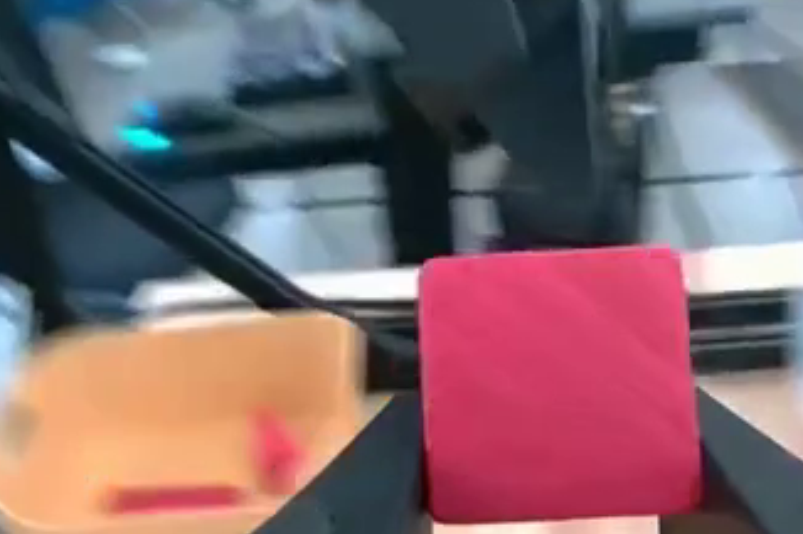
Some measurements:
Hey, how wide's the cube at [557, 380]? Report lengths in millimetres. About 29 millimetres.
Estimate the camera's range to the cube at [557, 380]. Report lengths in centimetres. I'd say 8.7 centimetres.
